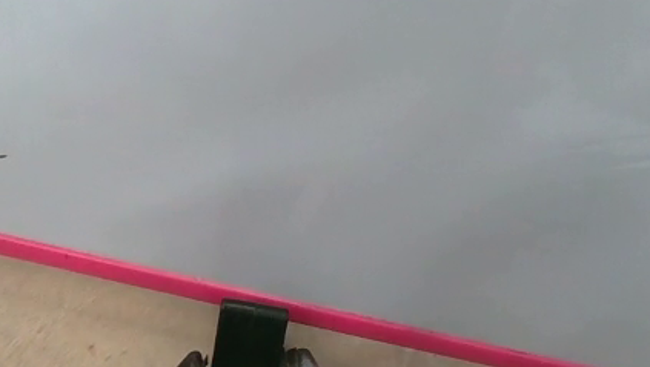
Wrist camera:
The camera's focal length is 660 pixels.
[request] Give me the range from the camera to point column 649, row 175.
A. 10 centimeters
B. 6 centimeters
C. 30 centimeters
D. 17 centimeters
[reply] A.
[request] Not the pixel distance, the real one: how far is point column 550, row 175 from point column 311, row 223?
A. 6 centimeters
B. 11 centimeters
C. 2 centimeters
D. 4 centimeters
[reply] D.
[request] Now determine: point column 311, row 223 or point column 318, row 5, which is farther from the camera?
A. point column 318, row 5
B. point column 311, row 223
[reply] B.
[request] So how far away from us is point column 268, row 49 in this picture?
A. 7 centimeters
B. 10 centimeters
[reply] B.
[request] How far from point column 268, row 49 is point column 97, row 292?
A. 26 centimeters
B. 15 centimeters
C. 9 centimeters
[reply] C.
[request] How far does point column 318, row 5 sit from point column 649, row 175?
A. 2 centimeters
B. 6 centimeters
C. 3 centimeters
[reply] B.
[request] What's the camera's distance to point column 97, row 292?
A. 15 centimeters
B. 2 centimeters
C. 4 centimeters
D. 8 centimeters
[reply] A.
